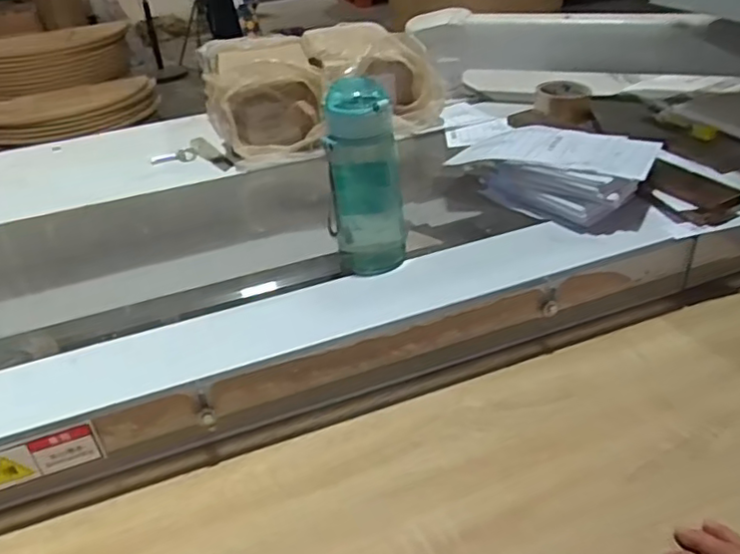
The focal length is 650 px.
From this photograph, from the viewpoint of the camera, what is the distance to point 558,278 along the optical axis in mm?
685

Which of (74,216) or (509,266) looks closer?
(509,266)

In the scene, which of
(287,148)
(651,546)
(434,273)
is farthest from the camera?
(287,148)

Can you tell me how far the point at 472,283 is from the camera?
2.292 ft

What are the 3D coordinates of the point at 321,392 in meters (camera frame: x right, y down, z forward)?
(-0.048, 0.115, 0.647)

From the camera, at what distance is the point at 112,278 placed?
34.02 inches

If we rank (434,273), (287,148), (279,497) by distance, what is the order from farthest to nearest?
(287,148), (434,273), (279,497)

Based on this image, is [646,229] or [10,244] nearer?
[646,229]

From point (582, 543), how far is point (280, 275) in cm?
40.7

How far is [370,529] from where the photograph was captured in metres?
0.563

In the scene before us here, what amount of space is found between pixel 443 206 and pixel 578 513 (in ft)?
1.927

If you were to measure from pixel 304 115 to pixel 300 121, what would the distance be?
11 millimetres

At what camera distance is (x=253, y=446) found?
64.9 centimetres

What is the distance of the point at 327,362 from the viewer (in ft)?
2.060

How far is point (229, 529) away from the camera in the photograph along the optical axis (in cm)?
57.1

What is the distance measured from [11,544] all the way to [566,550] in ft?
1.571

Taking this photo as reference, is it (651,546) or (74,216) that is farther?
(74,216)

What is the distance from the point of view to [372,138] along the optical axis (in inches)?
24.99

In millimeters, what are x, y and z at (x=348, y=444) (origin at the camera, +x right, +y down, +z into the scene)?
(-21, 164, 634)

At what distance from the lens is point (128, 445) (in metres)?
0.595

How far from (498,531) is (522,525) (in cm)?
2.3

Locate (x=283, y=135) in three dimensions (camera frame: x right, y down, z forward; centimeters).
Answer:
(-12.9, -21.3, 97.0)

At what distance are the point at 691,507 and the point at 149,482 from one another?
49.4 centimetres
